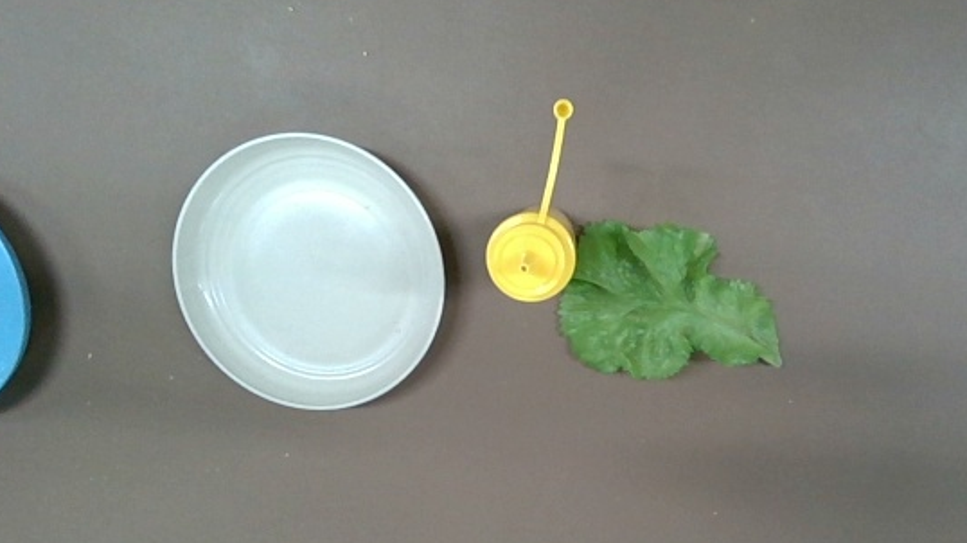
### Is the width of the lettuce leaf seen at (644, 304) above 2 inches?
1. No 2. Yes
2

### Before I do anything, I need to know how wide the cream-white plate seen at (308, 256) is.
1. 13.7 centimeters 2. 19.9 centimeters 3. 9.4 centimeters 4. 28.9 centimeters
2

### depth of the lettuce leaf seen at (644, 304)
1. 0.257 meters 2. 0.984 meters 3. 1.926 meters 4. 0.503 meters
4

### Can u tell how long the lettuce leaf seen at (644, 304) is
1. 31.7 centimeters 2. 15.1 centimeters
2

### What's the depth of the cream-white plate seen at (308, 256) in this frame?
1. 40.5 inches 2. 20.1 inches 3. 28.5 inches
2

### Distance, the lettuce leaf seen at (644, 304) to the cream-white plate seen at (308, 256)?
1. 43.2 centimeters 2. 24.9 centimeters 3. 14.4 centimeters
2

